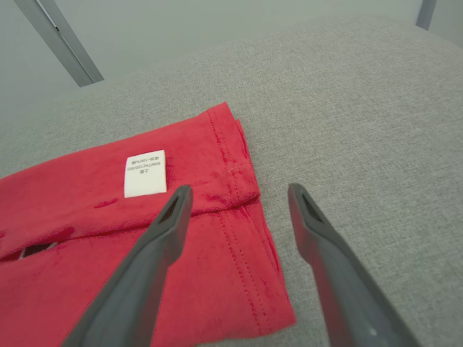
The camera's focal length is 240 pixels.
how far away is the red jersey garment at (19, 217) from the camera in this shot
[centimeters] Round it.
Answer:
16 centimeters
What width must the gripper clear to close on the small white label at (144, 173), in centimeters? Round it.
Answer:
3 centimeters
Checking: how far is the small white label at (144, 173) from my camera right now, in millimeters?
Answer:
155 millimeters
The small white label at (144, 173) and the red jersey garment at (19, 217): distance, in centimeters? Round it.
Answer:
10 centimeters
